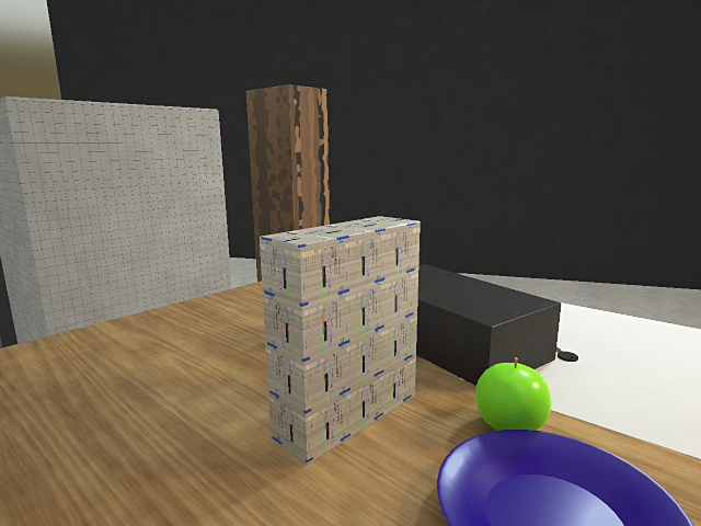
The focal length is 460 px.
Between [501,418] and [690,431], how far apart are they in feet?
0.674

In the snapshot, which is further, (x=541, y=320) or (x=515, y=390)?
(x=541, y=320)

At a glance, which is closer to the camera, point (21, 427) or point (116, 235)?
point (21, 427)

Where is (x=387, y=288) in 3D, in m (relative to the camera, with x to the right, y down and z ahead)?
(0.037, 0.026, 0.463)

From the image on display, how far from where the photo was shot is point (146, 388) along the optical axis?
0.559 m

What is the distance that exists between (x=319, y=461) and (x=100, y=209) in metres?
1.001

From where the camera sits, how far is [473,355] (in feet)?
1.815

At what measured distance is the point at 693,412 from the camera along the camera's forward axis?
1.638 ft

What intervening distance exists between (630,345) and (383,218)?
0.439 meters

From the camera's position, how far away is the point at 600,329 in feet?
2.387

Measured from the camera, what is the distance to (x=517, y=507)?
0.365 meters

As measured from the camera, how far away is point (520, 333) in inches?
22.11

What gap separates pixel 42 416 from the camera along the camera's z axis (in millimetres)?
501

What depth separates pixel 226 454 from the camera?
0.437m

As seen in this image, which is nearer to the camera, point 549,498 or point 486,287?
point 549,498

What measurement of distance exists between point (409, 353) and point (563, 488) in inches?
7.56

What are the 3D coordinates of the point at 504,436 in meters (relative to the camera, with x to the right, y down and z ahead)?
(0.144, 0.162, 0.428)

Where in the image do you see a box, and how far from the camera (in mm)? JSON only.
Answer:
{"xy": [481, 324], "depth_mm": 536}
